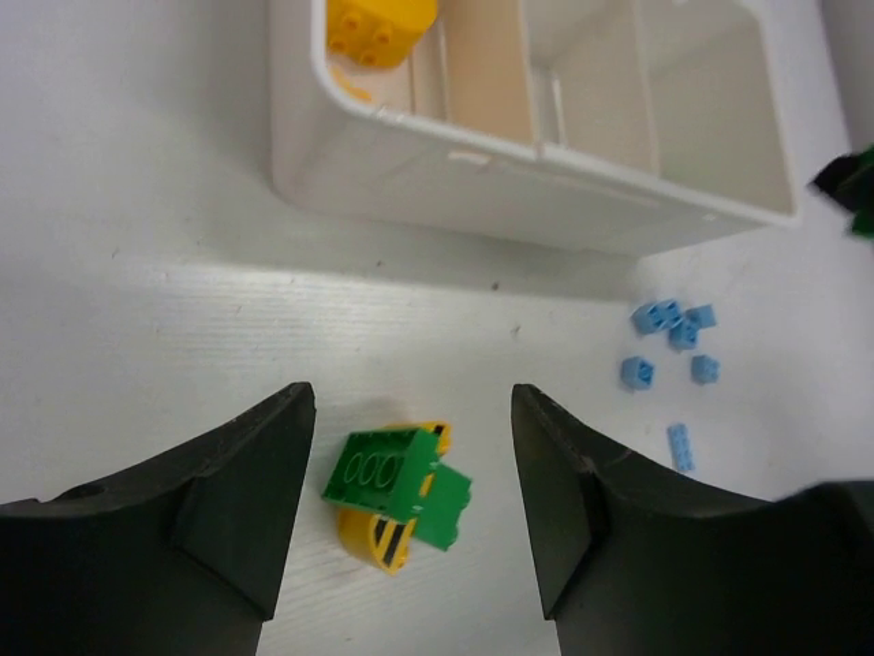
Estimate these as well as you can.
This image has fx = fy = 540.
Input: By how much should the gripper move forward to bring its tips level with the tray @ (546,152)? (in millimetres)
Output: About 91 millimetres along the axis.
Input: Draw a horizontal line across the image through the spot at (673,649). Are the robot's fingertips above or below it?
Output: In the image, the robot's fingertips are above the spot at (673,649).
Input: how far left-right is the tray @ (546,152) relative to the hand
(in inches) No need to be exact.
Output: Should be 2 inches to the right.
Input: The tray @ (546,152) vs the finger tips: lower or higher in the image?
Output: The tray @ (546,152) is higher in the image.
